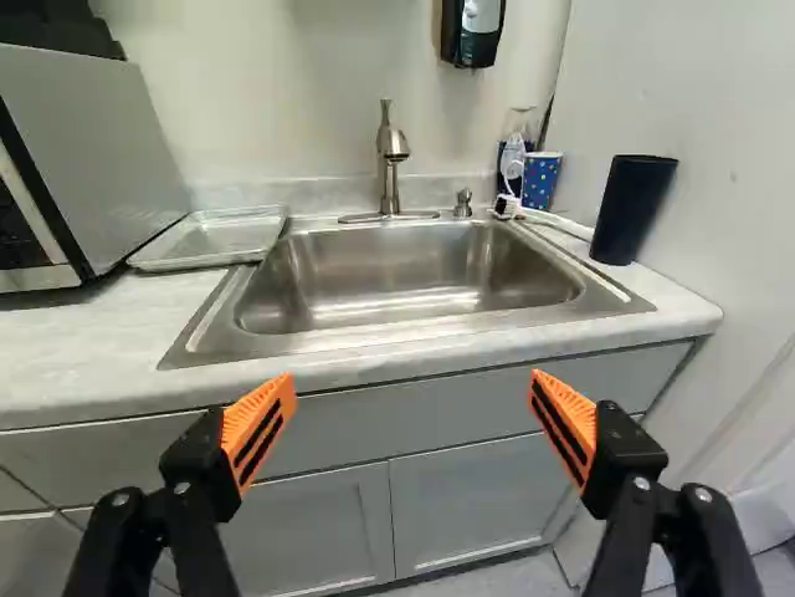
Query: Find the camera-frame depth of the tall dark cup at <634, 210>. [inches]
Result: Approximately 18.6 in
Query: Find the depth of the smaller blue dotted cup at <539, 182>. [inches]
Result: Approximately 28.0 in
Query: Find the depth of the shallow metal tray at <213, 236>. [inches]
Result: Approximately 26.6 in
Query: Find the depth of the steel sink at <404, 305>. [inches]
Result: Approximately 30.8 in
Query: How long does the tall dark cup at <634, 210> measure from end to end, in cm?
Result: Approximately 17.3 cm
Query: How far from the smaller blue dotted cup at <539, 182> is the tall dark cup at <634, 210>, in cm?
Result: Approximately 28.6 cm
